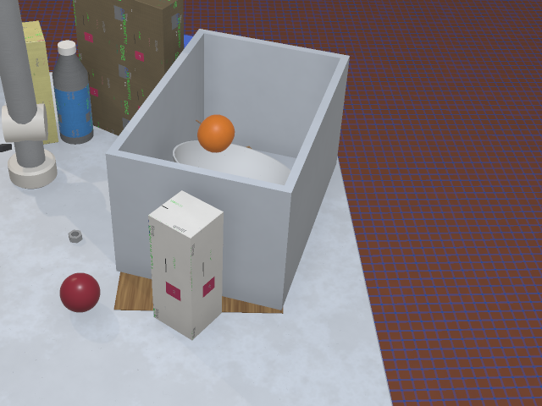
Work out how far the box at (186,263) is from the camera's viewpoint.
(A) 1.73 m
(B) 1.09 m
B
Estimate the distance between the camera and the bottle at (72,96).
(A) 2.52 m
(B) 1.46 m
B
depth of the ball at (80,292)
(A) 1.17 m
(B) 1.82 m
A
